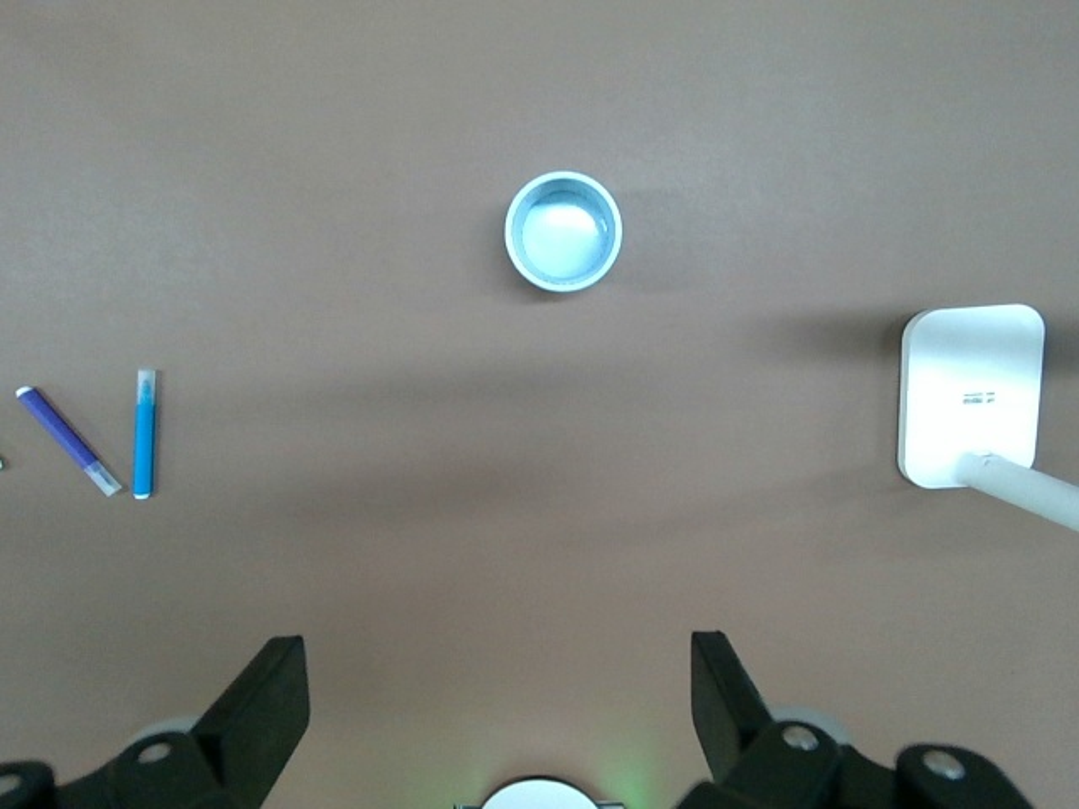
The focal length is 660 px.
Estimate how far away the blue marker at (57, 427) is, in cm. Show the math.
True size ~ 13.3 cm
Opposite edges: (21, 387), (116, 493)
Apparent size = sqrt((116 - 21)**2 + (493 - 387)**2) = 142 px
Distance from the camera = focal length * true size / apparent size = 660 * 13.3 / 142 = 61.8 cm
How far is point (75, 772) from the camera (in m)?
0.736
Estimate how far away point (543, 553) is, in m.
0.660
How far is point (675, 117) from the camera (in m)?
0.571
